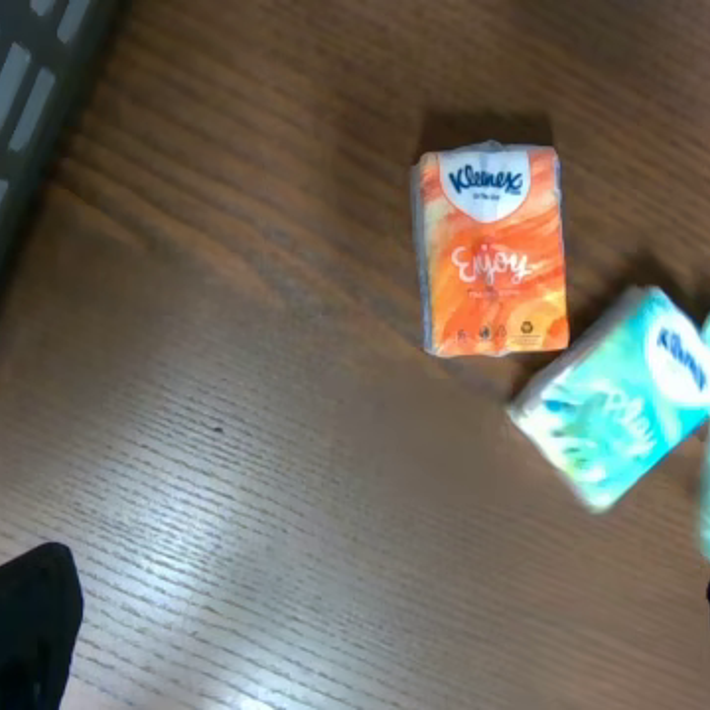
In the camera image, which one lacks the other on its right side: the mint wipes pouch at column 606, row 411 or the orange Kleenex pack? the mint wipes pouch
Going left to right through the image, is the orange Kleenex pack the first of the mint wipes pouch and the orange Kleenex pack you would count? yes
Viewed upside down, would the mint wipes pouch look higher in the photo than the orange Kleenex pack? yes
